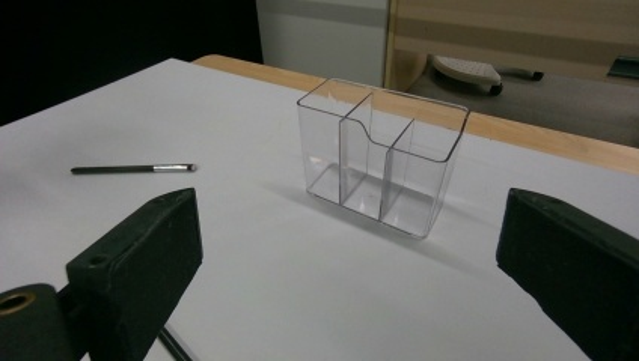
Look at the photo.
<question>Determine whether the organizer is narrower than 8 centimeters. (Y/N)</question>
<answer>N</answer>
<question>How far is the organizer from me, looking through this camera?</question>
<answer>About 31.0 centimeters</answer>
